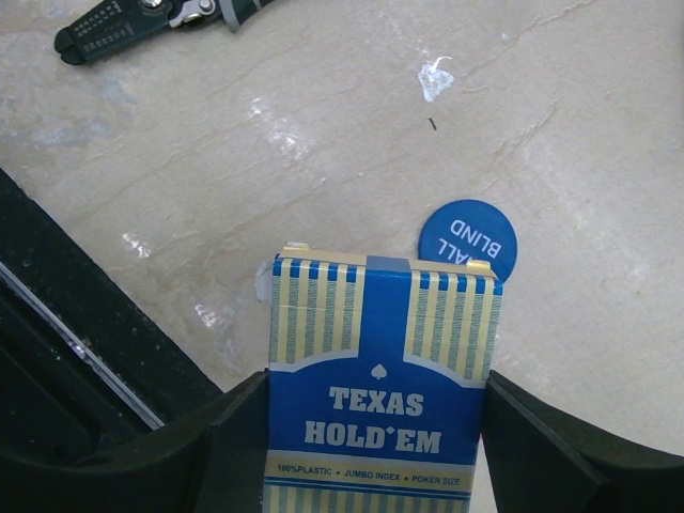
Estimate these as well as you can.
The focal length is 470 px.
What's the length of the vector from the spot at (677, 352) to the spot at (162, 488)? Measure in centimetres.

approx. 25.4 centimeters

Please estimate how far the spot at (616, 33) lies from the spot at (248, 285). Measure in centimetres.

approx. 22.2 centimeters

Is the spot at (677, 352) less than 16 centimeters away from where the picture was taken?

no

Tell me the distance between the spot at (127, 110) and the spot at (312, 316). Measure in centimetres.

approx. 16.1 centimeters

